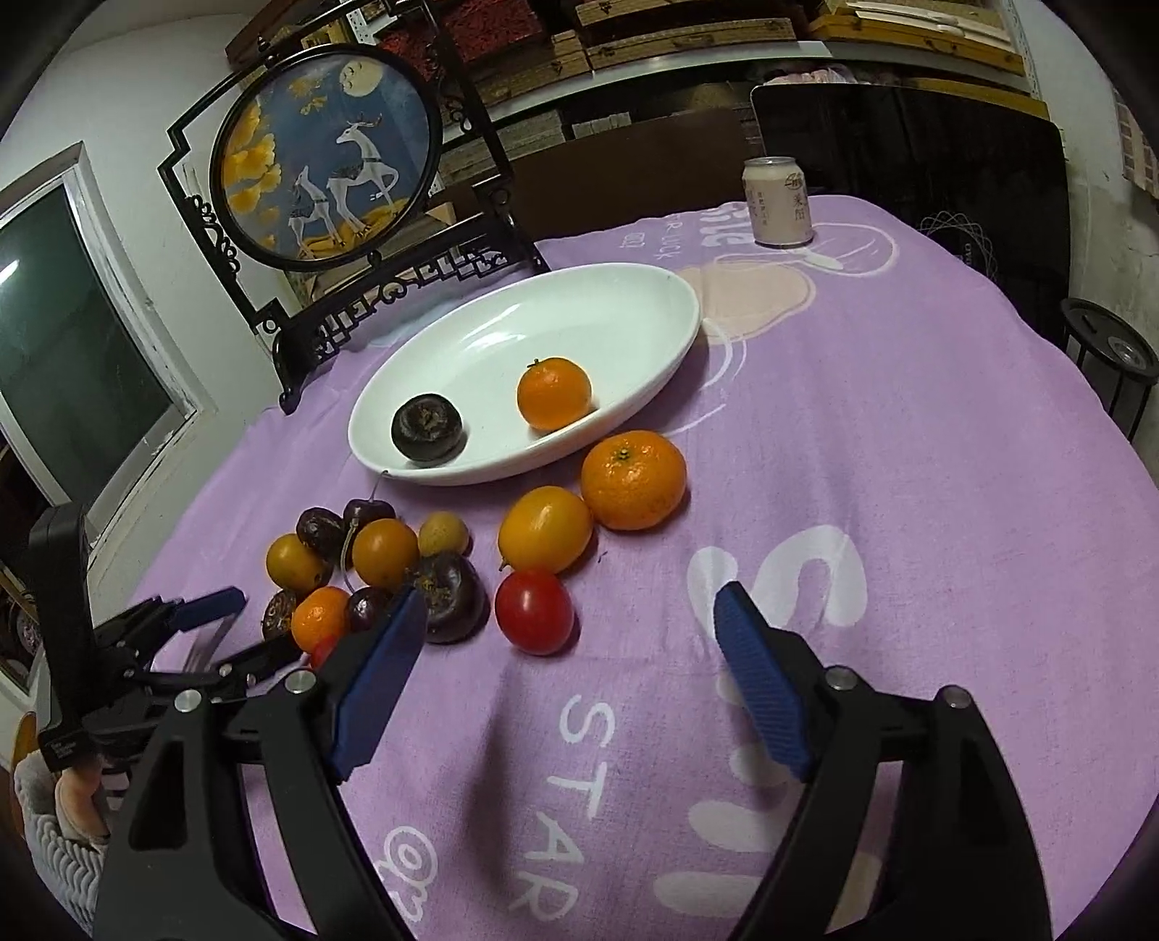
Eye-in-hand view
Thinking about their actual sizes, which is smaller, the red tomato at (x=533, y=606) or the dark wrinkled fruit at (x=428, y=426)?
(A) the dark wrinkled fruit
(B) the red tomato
B

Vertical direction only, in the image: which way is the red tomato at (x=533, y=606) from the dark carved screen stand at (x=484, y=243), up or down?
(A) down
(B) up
A

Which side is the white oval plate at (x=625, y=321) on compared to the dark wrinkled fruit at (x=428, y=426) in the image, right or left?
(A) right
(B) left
A

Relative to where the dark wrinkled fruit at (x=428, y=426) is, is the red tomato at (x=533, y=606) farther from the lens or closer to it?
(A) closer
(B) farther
A

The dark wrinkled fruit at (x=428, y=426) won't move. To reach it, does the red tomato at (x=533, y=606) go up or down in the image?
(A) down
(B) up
B

